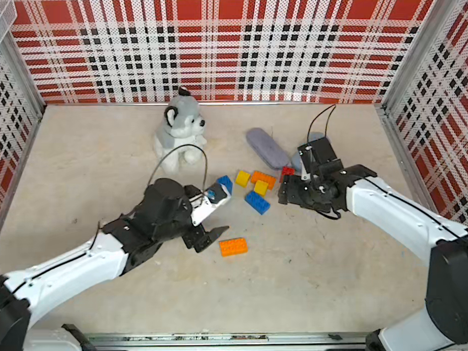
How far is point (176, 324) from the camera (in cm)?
81.0
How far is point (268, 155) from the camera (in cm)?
106.4
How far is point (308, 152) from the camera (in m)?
0.733
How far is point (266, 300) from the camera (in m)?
0.839
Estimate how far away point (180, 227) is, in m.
0.703
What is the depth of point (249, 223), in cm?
96.5
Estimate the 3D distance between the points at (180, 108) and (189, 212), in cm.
30.5
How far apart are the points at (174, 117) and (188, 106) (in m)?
0.049
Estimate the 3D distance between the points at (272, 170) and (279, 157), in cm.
4.4
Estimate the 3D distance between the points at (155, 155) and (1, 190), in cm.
44.6
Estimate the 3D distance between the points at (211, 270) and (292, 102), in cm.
66.5
